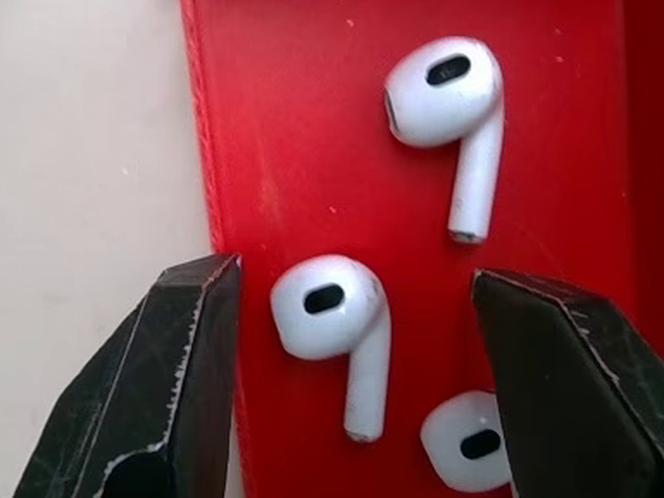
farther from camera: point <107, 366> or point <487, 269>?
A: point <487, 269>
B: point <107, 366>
A
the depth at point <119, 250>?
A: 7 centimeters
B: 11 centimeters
B
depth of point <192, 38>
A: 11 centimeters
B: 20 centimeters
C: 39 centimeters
A
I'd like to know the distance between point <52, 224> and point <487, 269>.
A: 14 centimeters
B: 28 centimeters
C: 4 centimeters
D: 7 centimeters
D
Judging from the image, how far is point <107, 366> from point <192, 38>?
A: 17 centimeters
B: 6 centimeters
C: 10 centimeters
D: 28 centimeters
B
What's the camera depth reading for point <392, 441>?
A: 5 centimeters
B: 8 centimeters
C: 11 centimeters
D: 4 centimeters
C
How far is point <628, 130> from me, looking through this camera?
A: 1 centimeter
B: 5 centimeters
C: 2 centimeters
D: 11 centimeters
D
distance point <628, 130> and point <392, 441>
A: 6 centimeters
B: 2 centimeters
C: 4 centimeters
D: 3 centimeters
A
